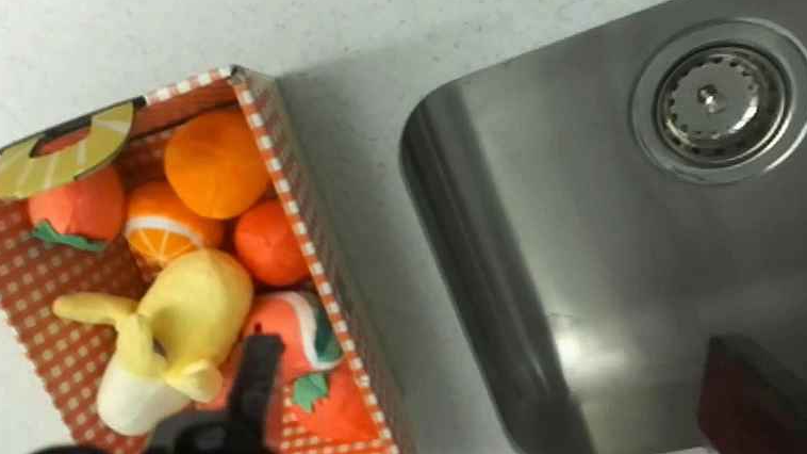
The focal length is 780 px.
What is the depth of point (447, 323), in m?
0.47
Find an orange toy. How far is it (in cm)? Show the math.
Pixel: (213, 161)
Opposite edges: (192, 120), (237, 214)
Apparent size = √((237 − 192)² + (214 − 120)²) = 104 px
Actual size ≈ 5.4 cm
Distance = focal length × actual size ÷ apparent size = 780 × 5.4 ÷ 104 = 40.5 cm
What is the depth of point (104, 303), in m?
0.44
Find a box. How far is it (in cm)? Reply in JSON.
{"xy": [33, 271], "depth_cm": 42.8}
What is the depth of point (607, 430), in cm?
53.9
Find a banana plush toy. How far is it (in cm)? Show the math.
Pixel: (176, 326)
Opposite edges: (109, 362), (251, 300)
Apparent size = √((251 − 109)² + (362 − 300)²) = 155 px
Actual size ≈ 8.7 cm
Distance = focal length × actual size ÷ apparent size = 780 × 8.7 ÷ 155 = 43.8 cm
